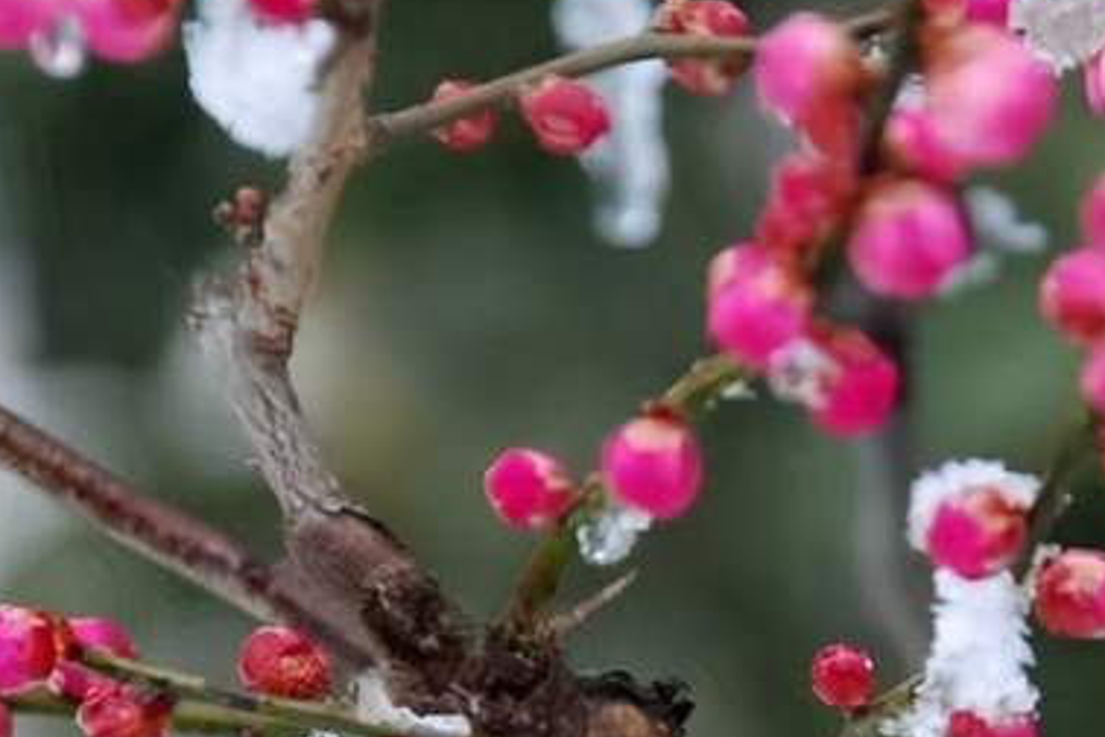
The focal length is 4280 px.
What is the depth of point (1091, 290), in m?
0.27
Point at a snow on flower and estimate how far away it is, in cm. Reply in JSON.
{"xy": [969, 662], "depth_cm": 30.9}
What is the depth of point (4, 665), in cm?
30.0
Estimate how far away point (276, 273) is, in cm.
30.0
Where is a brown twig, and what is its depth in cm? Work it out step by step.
Pixel: (565, 65)
Edges: (366, 124), (881, 13)
Apparent span = √((881 − 366)² + (124 − 13)²) = 527 px
Physical span ≈ 3.6 cm
Depth = focal length × physical span ÷ apparent span = 4280 × 3.6 ÷ 527 = 29.2 cm
